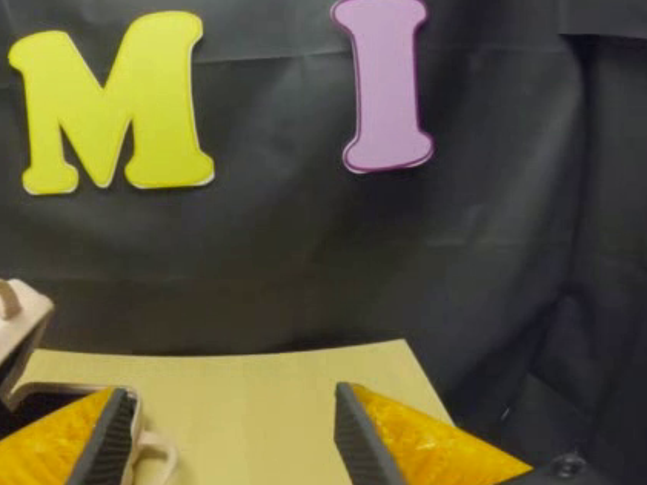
Which one is more distant from the lens: the point at <237, 109> or the point at <248, 313>?
the point at <248, 313>
Please give distance of the point at <266, 412> from the point at <338, 141>. Round it.
20 inches
Could you estimate how far the point at <495, 312> is from the camera? Round it.
39 inches
Is the point at <266, 412> nearer than 20 inches to the camera or not?
no
Report the depth value at the point at <194, 23>. Round it.
27 inches
How far is the point at <199, 115> from me, looking through this camera? Round it.
30 inches
